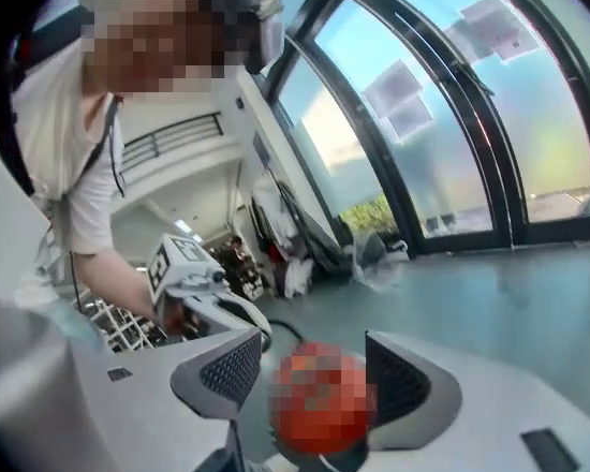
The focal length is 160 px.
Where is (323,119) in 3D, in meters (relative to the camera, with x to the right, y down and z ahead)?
(0.274, -1.241, 1.505)

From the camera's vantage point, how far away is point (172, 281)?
6.85 inches

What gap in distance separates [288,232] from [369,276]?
37.01 inches

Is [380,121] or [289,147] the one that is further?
[289,147]

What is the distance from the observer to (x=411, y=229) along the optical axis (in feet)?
4.009

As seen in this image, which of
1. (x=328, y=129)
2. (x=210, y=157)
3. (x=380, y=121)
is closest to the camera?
(x=380, y=121)

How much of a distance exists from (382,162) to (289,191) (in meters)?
1.028

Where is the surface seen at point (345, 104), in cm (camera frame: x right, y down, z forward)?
(42.9, -120.2, 120.3)

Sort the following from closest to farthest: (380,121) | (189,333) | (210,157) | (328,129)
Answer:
(189,333)
(380,121)
(328,129)
(210,157)

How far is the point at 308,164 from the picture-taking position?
199.3 cm

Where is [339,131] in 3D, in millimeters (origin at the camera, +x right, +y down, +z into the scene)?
(418, -1045, 1419)

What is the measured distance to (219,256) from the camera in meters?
3.179

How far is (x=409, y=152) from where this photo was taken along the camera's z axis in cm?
100.9

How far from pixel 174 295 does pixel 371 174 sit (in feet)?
5.264

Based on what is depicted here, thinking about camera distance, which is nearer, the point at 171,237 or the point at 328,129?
the point at 171,237

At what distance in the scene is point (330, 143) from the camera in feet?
5.151

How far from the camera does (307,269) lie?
1789 millimetres

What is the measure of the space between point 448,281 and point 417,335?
1.450ft

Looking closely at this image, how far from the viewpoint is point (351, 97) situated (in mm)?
1151

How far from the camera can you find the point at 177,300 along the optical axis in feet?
0.519

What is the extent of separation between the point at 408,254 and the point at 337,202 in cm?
99.0

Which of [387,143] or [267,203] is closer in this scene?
[387,143]

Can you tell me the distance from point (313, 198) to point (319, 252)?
2.444 ft
